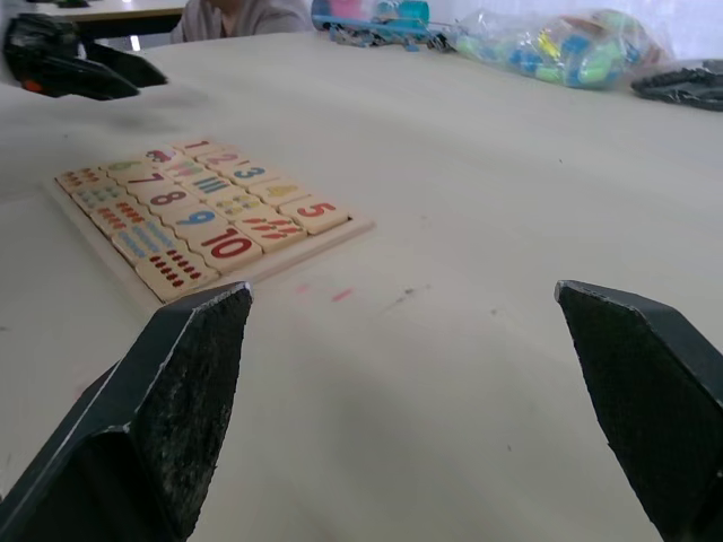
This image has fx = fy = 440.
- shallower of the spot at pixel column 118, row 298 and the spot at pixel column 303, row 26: the spot at pixel column 118, row 298
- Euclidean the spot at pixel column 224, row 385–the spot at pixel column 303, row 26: 107 centimetres
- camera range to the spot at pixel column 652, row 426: 7 centimetres
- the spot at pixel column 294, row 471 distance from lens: 13 centimetres
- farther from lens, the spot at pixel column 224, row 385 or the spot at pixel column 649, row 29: the spot at pixel column 649, row 29
